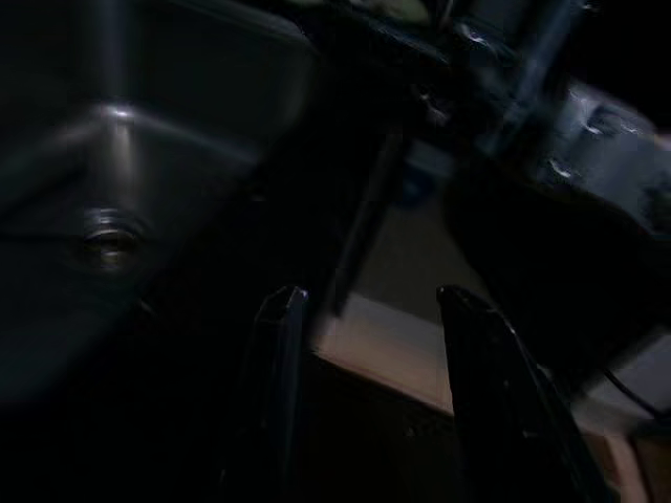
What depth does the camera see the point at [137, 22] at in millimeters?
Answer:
roughly 543 millimetres
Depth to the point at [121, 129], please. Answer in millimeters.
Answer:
roughly 595 millimetres
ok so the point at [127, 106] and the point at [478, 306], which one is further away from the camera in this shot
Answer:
the point at [127, 106]
